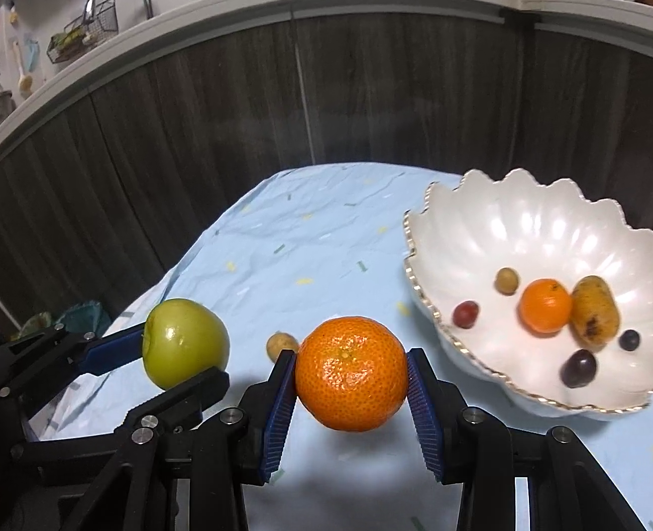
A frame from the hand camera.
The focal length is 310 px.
Operator: Which of the yellow-brown fruit at 595,313 and the apple at 185,342 is at the greater distance from the camera? Reply in plain English.
Robot: Looks like the yellow-brown fruit.
Operator: Which lies at the greater depth: the surface at 486,327 or the white scalloped bowl at 523,231? Reply in plain English.
Robot: My answer is the white scalloped bowl at 523,231.
Operator: In this picture, how far from the camera is the surface at 232,327? Reply in plain English.
Robot: Looks like 271 millimetres.
Operator: By how much does the camera's distance to the surface at 364,281 exceed its distance to the surface at 443,305? Reply in plain English.
Robot: 63 millimetres.
Operator: What's the distance between the white scalloped bowl at 523,231 and the apple at 185,342? Reply in plain English.
Robot: They're about 335 millimetres apart.
Operator: The surface at 134,287 vs the surface at 178,447: how much deeper into the scene is the first? Reply in plain English.
Robot: 628 millimetres behind.
Operator: How far does the camera sit from the surface at 396,360? Reply in plain English.
Robot: 103 millimetres or so.
Operator: Based on this photo, what's the distance between the surface at 443,305 and the yellow-brown fruit at 595,313? Reply in plain English.
Robot: Around 131 millimetres, point to point.
